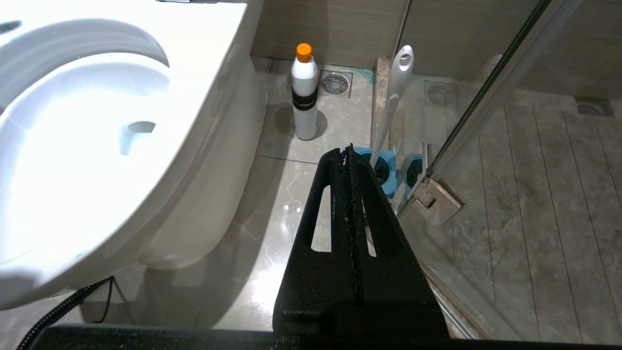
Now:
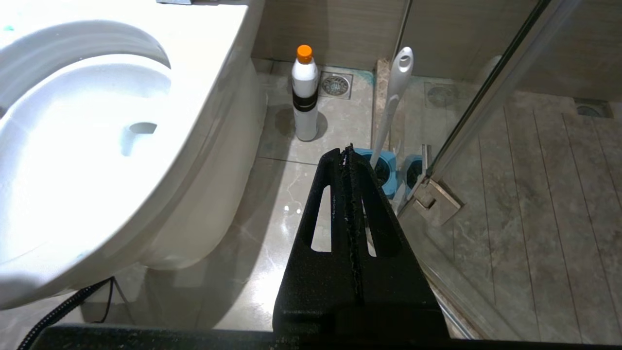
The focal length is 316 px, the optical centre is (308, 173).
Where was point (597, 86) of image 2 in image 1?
[599, 85]
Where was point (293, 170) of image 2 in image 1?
[293, 169]
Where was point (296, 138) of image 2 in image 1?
[296, 137]
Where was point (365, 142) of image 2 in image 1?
[365, 141]
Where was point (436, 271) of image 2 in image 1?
[436, 271]
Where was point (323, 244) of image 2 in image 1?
[323, 244]
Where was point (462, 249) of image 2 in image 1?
[462, 248]
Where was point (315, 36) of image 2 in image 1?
[315, 35]
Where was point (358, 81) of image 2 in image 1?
[358, 79]
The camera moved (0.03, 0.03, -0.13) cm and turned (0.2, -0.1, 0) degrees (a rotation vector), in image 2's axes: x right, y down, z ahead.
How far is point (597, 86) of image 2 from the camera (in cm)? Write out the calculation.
Match in image 1: (599, 85)
Lens distortion: small
With the camera's turn undone = (599, 85) rotated by (-0.2, 0.1, 0) degrees = (600, 86)
Parallax in x = 600 - 597 = 3 px, too small to triangulate
Depth ≈ 22.0 cm
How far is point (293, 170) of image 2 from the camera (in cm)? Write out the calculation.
Match in image 1: (293, 169)
Lens distortion: small
With the camera's turn undone = (293, 169) rotated by (-0.2, 0.1, 0) degrees = (294, 170)
Parallax in x = 294 - 293 = 1 px, too small to triangulate
Depth ≈ 78.5 cm
